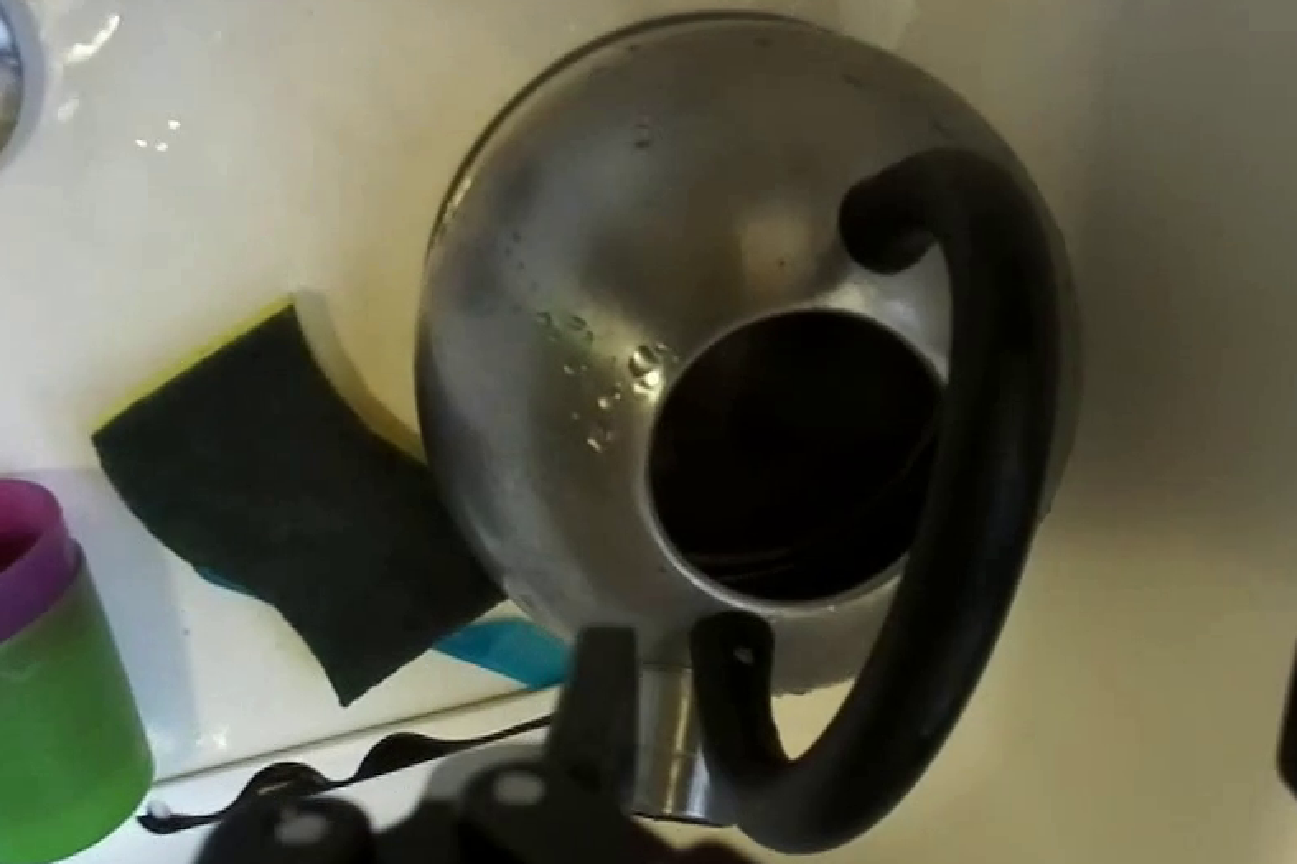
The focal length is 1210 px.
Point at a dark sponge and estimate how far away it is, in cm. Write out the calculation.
Pixel: (285, 488)
Edges: (181, 371), (416, 656)
Size in the image = sqrt((416 - 181)^2 + (656 - 371)^2) = 369 px
True size ≈ 11.3 cm
Depth = focal length * true size / size in the image = 1210 * 11.3 / 369 = 37.1 cm
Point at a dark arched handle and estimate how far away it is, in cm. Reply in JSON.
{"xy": [1012, 366], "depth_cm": 18.2}
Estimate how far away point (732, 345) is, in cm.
27.5
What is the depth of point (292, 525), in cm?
37.3
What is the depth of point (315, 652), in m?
0.389
